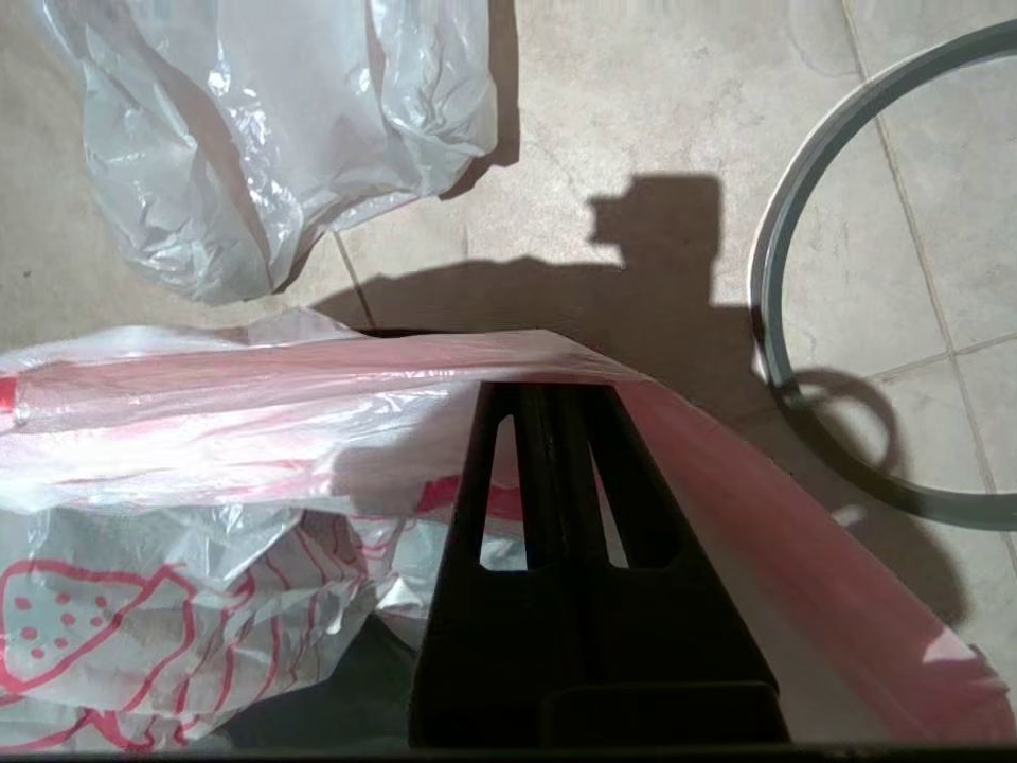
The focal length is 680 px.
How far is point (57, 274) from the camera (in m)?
0.467
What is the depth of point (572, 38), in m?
0.343
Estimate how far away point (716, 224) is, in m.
0.347
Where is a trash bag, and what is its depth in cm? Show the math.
Position in the image: (289, 114)
Edges: (86, 152), (485, 152)
Apparent size = 485 - 86 = 399 px
Physical size: about 19.5 cm
Depth = focal length * physical size / apparent size = 680 * 19.5 / 399 = 33.2 cm
